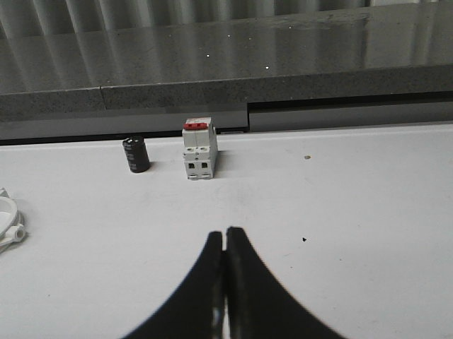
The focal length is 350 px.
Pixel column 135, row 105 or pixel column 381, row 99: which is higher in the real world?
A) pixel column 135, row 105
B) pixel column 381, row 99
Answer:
A
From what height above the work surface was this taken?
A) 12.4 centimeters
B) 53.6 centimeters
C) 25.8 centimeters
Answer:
C
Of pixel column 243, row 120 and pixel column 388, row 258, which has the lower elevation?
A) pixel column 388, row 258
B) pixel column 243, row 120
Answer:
A
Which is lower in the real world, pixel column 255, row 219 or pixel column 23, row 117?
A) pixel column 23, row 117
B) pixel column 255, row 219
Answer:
B
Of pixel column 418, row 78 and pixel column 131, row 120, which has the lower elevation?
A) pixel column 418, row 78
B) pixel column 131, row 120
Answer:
B
